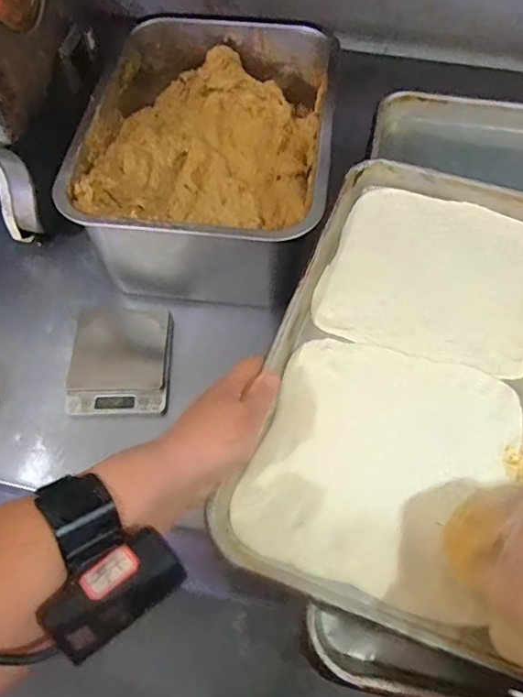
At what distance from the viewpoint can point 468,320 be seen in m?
0.480

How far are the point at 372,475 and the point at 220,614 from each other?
36.17 inches

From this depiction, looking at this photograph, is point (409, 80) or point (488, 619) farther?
point (409, 80)

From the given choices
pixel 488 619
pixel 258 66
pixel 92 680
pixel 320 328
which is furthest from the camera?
pixel 92 680

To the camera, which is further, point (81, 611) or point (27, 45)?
point (27, 45)

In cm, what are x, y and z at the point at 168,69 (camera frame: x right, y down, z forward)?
(-12.1, -36.6, 72.0)

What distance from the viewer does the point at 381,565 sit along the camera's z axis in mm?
382

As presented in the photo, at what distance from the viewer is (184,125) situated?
677mm

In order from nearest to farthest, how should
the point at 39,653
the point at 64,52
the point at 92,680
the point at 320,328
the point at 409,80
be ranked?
the point at 39,653, the point at 320,328, the point at 64,52, the point at 409,80, the point at 92,680

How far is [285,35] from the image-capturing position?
69.8 cm

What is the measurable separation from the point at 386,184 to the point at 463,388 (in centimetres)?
22.6

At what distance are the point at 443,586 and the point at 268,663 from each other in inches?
36.65

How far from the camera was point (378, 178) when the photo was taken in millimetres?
550

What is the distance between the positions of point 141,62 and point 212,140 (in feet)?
0.488

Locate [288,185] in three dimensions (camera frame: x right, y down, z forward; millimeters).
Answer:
(32, -191, 646)

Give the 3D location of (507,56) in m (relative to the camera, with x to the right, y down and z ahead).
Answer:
(0.403, -0.477, 0.900)

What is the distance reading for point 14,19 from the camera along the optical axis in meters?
0.515

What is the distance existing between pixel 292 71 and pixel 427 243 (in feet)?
1.143

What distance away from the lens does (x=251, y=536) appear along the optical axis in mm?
392

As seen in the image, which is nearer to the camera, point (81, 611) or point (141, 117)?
point (81, 611)

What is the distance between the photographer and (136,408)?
1.887 ft

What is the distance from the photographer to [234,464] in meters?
0.367

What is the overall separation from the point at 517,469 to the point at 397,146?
41.7 cm
